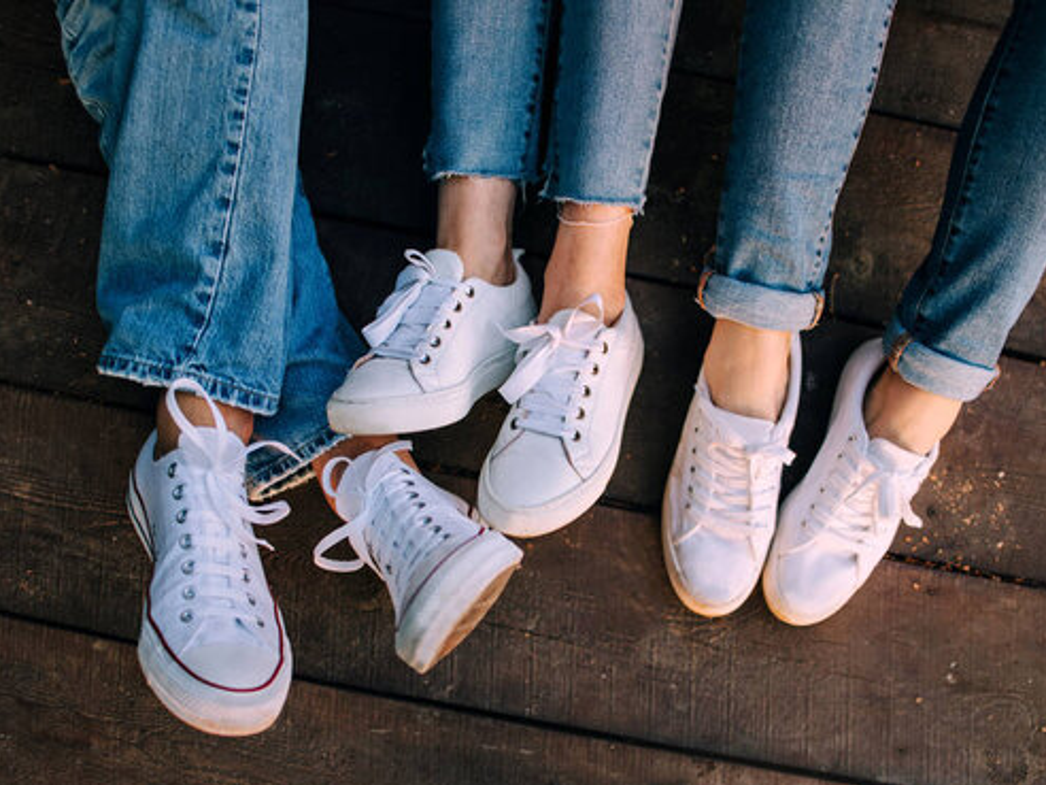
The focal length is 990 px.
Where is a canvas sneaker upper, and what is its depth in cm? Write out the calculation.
Position in the image: (842, 507)
Opposite edges: (800, 624), (881, 345)
Apparent size = √((881 − 800)² + (624 − 345)²) = 291 px
True size ≈ 20.2 cm
Depth = focal length × true size ÷ apparent size = 990 × 20.2 ÷ 291 = 68.7 cm
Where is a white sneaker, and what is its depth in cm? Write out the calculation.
Position in the image: (209, 583)
Opposite edges: (179, 383), (230, 732)
Apparent size = √((230 − 179)² + (732 − 383)²) = 353 px
True size ≈ 21.1 cm
Depth = focal length × true size ÷ apparent size = 990 × 21.1 ÷ 353 = 59.2 cm
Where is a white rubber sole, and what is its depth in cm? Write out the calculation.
Position in the image: (194, 692)
Opposite edges: (128, 486), (249, 735)
Apparent size = √((249 − 128)² + (735 − 486)²) = 277 px
True size ≈ 15.8 cm
Depth = focal length × true size ÷ apparent size = 990 × 15.8 ÷ 277 = 56.5 cm
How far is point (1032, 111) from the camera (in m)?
0.560
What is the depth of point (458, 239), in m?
0.664
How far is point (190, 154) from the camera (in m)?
0.589
